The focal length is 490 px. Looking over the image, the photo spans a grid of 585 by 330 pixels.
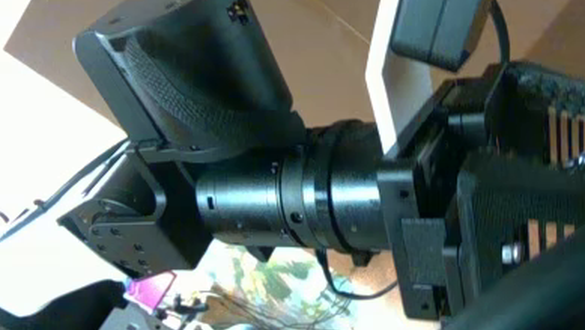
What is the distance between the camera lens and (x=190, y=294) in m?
2.398

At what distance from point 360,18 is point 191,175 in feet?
2.377

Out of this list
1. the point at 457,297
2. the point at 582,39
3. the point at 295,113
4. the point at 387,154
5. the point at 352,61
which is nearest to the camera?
the point at 457,297

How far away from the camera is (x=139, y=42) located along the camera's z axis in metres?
0.179

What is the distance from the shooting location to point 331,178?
7.56 inches

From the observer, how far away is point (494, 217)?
121 millimetres

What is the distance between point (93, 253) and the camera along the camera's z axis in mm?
280

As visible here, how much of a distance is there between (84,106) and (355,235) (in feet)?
2.800

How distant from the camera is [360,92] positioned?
916 mm

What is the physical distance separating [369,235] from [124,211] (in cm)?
12.6

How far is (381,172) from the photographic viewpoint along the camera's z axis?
0.152 meters

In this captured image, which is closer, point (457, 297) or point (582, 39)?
point (457, 297)

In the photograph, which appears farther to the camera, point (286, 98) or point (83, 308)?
point (83, 308)

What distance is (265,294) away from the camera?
101.03 inches

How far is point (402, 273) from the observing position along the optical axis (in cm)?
15.8

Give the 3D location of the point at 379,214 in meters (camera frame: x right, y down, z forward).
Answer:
(0.033, 0.019, 0.180)

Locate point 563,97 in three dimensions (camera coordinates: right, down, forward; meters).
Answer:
(0.115, -0.029, 0.199)

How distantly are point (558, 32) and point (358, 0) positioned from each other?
0.354 meters

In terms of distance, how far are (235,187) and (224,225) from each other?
2.1 cm

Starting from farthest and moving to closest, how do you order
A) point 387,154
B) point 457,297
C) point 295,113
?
point 295,113, point 387,154, point 457,297

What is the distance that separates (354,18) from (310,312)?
197.1 cm

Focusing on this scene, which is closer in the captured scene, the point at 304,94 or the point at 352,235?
the point at 352,235

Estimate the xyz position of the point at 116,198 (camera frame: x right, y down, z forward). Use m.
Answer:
(-0.085, 0.017, 0.247)
